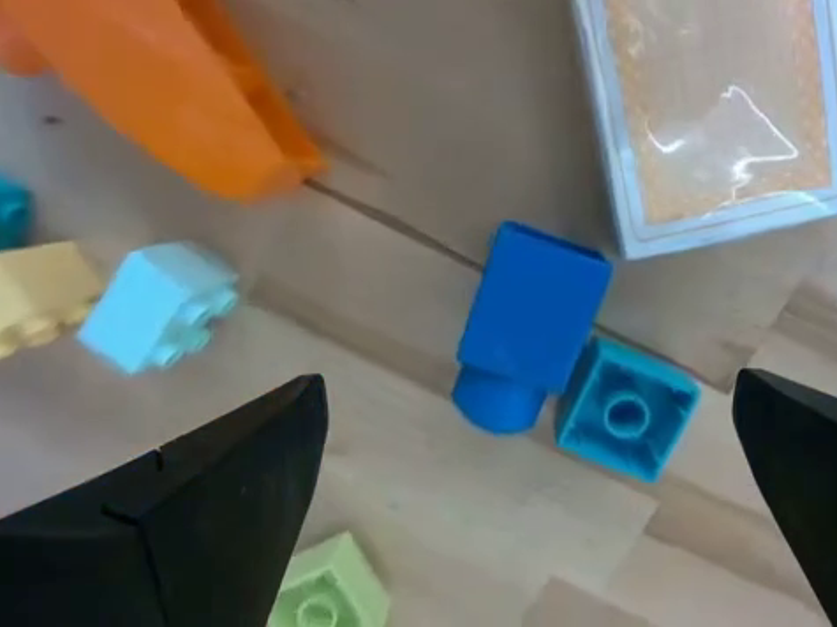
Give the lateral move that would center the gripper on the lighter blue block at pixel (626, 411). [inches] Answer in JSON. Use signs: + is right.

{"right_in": 1.2}

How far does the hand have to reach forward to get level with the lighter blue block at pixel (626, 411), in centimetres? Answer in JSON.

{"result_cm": 5.3}

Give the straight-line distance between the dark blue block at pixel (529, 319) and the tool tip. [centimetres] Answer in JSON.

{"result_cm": 4.6}

